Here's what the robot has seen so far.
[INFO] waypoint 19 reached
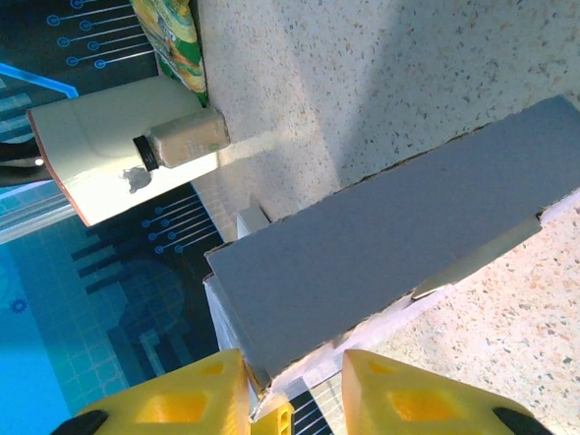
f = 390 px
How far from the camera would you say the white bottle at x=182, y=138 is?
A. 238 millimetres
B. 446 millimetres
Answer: B. 446 millimetres
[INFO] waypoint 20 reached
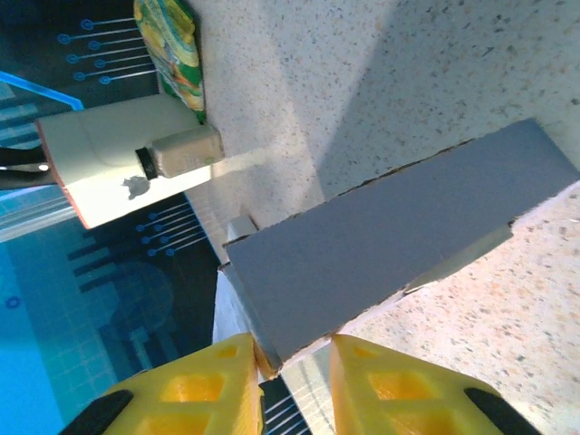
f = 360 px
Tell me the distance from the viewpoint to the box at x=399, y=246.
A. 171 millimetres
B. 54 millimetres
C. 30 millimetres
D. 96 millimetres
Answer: D. 96 millimetres
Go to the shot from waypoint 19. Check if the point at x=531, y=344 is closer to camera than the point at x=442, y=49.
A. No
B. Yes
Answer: A. No
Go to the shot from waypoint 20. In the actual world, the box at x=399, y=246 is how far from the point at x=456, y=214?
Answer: 23 millimetres
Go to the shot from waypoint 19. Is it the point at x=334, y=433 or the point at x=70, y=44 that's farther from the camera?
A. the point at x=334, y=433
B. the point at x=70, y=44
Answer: A. the point at x=334, y=433
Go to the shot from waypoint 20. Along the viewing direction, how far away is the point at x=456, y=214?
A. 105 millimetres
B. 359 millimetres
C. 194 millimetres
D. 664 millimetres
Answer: A. 105 millimetres
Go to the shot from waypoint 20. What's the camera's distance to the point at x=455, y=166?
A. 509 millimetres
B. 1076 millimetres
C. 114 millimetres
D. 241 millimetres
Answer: C. 114 millimetres
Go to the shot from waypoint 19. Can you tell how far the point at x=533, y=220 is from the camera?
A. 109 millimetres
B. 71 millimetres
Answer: A. 109 millimetres
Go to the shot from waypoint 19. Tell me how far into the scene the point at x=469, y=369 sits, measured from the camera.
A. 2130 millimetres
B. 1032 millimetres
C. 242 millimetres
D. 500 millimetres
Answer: C. 242 millimetres
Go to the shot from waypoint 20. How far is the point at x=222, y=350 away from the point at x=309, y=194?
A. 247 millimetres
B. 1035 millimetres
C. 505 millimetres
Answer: A. 247 millimetres
